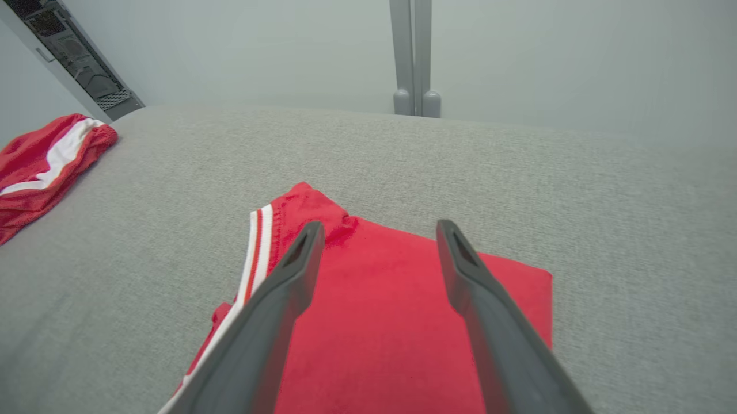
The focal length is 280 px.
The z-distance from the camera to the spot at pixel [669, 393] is 15.0 centimetres.
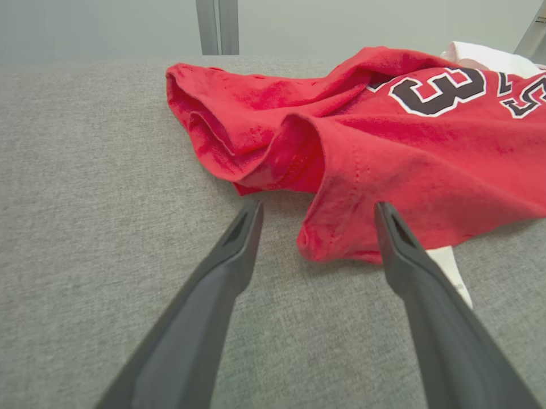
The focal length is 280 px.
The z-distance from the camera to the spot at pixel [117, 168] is 16.5 centimetres.
